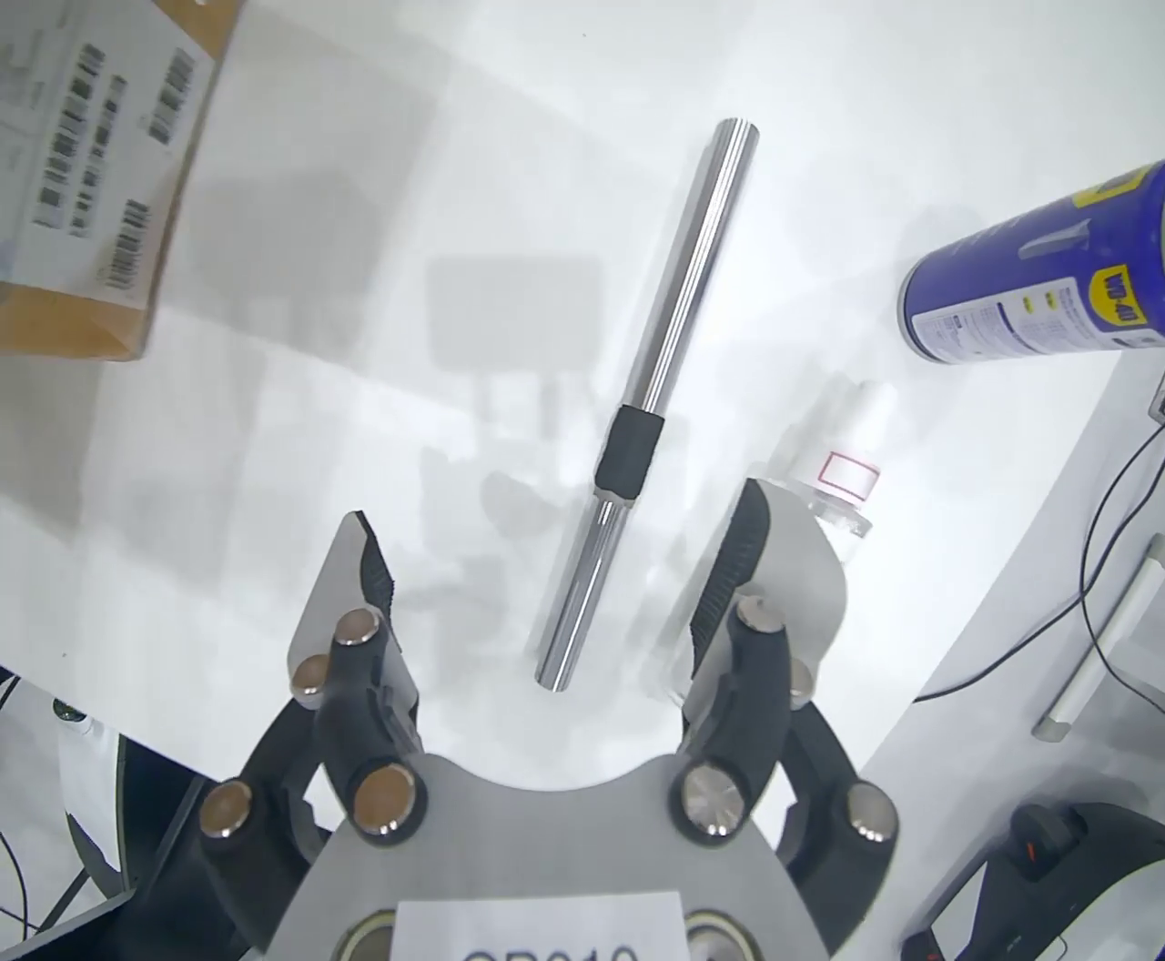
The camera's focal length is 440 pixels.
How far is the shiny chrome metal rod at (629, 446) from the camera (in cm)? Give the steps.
Actual size ~ 23.8 cm
Opposite edges: (549, 689), (738, 119)
Size in pixels = sqrt((738 - 549)**2 + (689 - 119)**2) = 601 px
Distance from the camera = focal length * actual size / size in pixels = 440 * 23.8 / 601 = 17.4 cm
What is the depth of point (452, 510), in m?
0.192
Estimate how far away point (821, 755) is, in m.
0.069
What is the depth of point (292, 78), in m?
0.156
